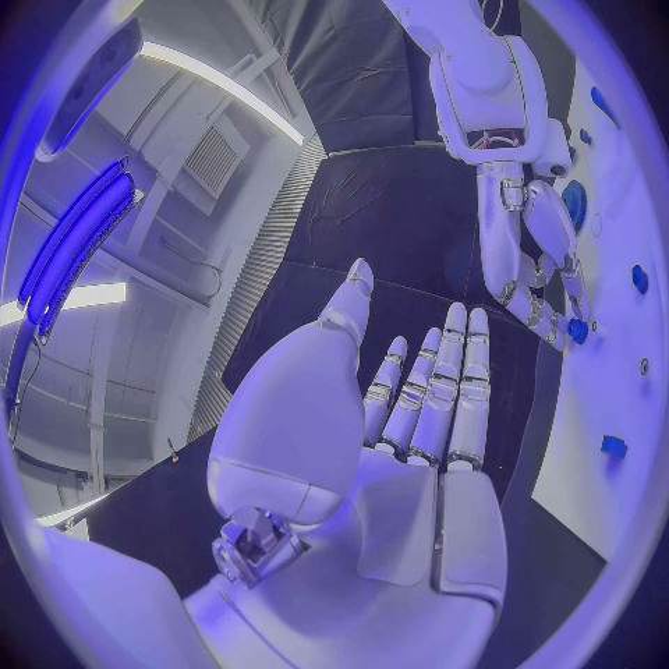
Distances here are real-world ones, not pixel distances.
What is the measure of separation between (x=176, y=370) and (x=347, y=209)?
1868mm

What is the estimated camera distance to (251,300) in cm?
124.4

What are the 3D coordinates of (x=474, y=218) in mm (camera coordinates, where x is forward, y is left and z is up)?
(666, -634, 442)

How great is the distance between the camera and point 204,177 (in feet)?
4.420

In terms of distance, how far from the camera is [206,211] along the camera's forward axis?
59.12 inches

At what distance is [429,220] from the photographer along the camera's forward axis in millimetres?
760

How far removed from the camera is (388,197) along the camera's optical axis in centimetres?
88.7

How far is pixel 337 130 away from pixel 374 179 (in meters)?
0.458

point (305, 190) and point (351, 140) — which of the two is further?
point (305, 190)

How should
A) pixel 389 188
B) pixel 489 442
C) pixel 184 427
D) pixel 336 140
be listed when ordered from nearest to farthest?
1. pixel 489 442
2. pixel 389 188
3. pixel 336 140
4. pixel 184 427

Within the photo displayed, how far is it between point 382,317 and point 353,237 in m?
0.391

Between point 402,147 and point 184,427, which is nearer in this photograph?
point 402,147

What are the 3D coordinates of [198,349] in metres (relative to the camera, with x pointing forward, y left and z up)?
(1.407, 1.227, -0.081)

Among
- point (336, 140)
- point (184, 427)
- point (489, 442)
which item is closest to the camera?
point (489, 442)

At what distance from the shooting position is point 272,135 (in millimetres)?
1651

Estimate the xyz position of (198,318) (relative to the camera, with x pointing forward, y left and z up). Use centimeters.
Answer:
(145.1, 126.7, 14.1)

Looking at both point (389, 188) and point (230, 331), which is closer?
point (389, 188)

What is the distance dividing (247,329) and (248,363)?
0.191 m

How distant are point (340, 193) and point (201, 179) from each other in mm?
1504

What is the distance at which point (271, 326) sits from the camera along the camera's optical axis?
100.8 cm

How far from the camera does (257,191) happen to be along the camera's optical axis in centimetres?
155.2

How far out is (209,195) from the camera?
146.8 cm

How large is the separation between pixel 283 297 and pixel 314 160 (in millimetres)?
1063
